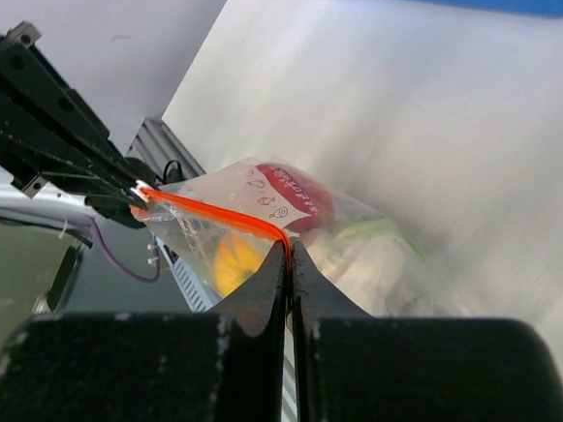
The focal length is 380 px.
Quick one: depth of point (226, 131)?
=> around 606 mm
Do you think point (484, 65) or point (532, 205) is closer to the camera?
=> point (532, 205)
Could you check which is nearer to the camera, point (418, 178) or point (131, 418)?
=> point (131, 418)
